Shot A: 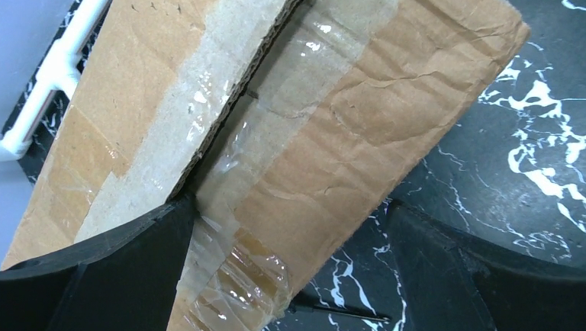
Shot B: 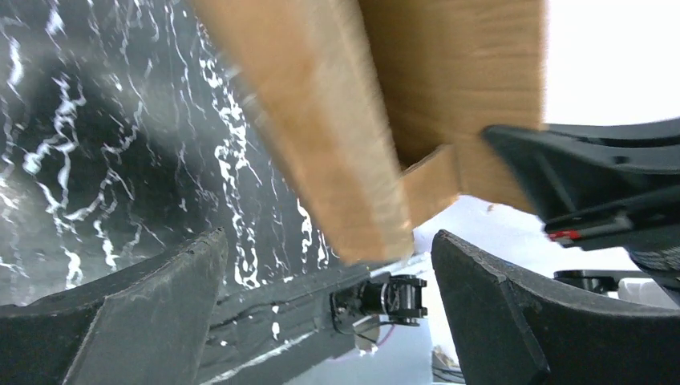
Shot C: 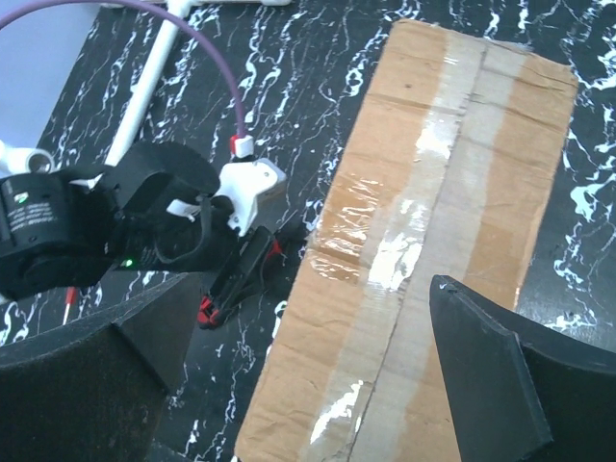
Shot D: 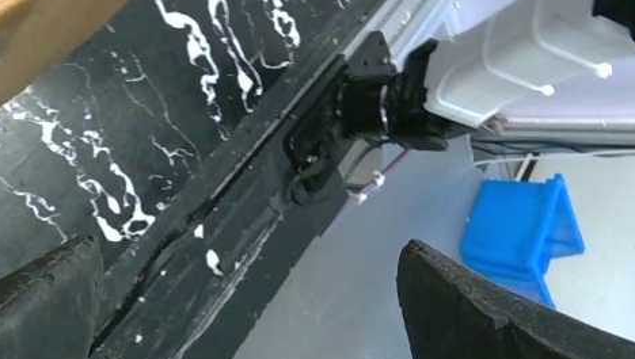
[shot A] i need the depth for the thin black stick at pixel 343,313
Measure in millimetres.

347

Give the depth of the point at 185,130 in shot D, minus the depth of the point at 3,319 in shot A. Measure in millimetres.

402

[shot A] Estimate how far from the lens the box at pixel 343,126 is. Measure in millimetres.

110

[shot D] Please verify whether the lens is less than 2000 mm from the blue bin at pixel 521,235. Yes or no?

Yes

